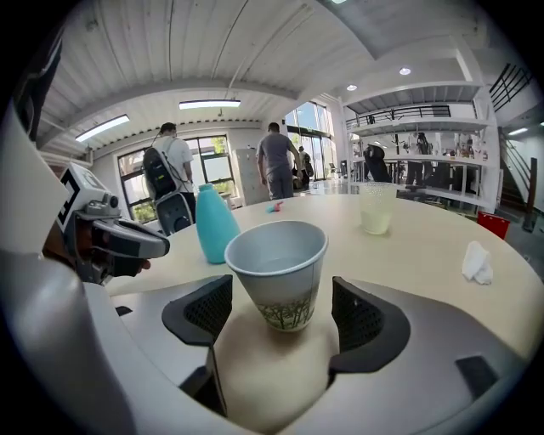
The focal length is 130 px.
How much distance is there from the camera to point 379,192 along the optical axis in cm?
20.0

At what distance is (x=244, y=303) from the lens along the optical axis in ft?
0.44

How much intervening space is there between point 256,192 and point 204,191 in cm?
390.7

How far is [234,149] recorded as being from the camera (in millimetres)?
3749

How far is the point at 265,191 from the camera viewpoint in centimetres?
418.6

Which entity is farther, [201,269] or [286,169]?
[286,169]

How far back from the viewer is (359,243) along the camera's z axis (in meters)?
0.22

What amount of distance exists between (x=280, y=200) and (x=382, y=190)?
1.746 feet

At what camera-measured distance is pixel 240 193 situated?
411.8cm

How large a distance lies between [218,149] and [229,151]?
38.8 centimetres

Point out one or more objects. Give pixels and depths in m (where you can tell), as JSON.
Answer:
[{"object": "translucent yellow-green cup", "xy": [376, 207], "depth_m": 0.213}, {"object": "white paper cup", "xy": [279, 272]}]

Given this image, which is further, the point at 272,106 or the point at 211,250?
the point at 272,106

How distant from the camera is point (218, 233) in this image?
203mm

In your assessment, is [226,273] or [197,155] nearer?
[226,273]

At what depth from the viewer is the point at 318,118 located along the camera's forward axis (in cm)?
565.3

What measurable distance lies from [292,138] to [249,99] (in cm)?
303.5

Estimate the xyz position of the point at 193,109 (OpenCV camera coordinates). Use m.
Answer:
(-2.008, -2.591, 2.202)

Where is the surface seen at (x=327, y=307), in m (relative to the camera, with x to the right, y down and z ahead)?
(0.053, 0.097, 0.115)
